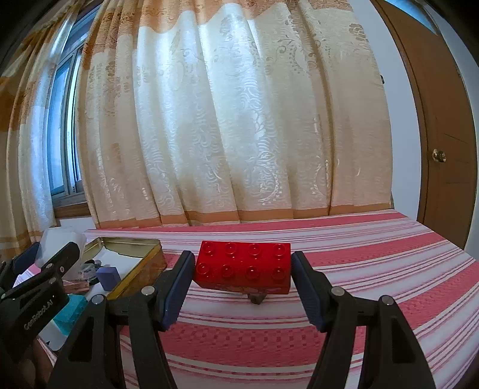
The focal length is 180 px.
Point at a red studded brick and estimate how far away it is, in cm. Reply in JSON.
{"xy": [244, 267], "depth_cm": 10.7}
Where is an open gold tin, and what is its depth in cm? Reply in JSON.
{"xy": [131, 260], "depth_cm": 33.2}
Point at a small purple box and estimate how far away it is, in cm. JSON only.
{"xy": [109, 276], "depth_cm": 22.3}
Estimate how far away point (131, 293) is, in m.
0.205
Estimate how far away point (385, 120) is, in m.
0.373
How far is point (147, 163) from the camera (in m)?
0.466
